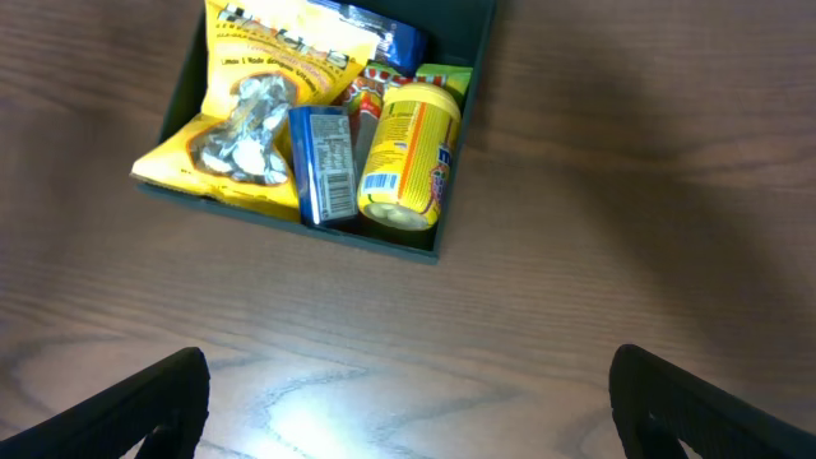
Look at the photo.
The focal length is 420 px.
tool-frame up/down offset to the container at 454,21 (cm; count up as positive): 8
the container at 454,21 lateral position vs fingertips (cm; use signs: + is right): 3
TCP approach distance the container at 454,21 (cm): 26
